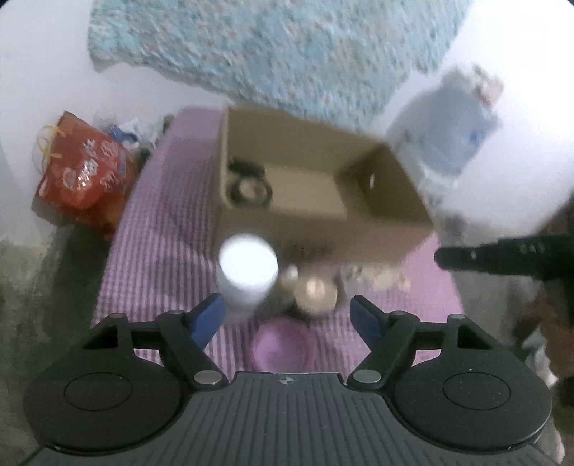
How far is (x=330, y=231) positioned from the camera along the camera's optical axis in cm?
30.9

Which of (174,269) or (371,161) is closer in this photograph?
(174,269)

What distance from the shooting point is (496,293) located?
1305mm

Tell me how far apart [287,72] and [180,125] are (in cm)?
58.8

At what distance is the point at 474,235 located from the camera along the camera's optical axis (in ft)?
5.20

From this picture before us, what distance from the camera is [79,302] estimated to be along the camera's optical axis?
0.62 meters

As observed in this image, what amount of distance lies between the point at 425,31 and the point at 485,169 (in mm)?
986

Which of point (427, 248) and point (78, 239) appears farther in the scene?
point (78, 239)

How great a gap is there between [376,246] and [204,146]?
34.2 centimetres

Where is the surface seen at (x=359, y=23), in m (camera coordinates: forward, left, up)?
(0.715, -0.257, 0.763)

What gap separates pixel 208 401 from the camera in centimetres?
5.2

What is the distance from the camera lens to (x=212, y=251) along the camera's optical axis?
31.2cm

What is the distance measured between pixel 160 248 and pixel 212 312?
234 mm

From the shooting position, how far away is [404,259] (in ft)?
1.47

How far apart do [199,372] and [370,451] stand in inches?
1.84

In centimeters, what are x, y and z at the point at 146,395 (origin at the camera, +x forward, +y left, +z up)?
(4.9, 3.3, -3.8)

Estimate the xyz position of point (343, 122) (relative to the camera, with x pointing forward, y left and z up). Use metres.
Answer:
(1.056, -0.234, 0.486)

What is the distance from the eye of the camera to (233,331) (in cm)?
28.1

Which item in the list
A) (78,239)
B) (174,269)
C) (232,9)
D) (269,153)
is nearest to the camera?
(174,269)

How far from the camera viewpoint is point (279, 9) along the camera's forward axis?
2.182ft

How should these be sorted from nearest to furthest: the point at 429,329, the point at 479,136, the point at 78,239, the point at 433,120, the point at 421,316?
the point at 429,329
the point at 421,316
the point at 78,239
the point at 479,136
the point at 433,120

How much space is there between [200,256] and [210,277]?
31mm
